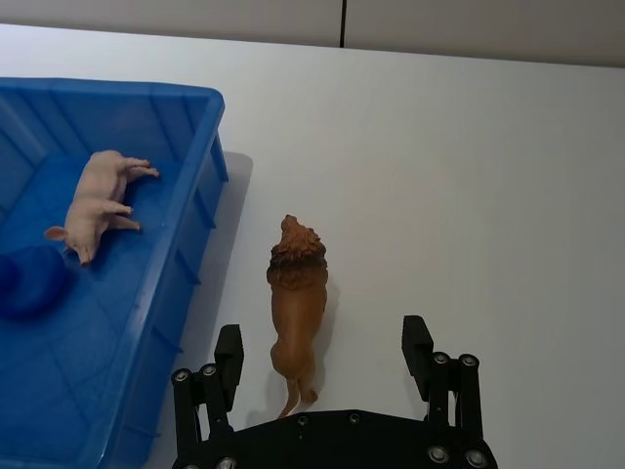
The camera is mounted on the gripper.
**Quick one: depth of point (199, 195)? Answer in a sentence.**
The estimated depth of point (199, 195) from the camera is 24.8 cm.

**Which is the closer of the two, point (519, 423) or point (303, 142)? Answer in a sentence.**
Of point (519, 423) and point (303, 142), the camera is closer to point (519, 423).

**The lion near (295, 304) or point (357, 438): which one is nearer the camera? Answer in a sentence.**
Measured from the camera, the closer of the lion near (295, 304) and point (357, 438) is point (357, 438).

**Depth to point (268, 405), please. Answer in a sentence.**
In this image, the depth of point (268, 405) is roughly 22.2 cm.

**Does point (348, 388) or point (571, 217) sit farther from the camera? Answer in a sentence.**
Ranking point (348, 388) and point (571, 217) by depth, the farther comes out as point (571, 217).

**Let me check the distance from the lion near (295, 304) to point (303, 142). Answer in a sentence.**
The actual distance between the lion near (295, 304) and point (303, 142) is close to 18.0 cm.

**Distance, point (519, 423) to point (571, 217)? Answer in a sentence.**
From point (519, 423) to point (571, 217) it is 16.4 cm.

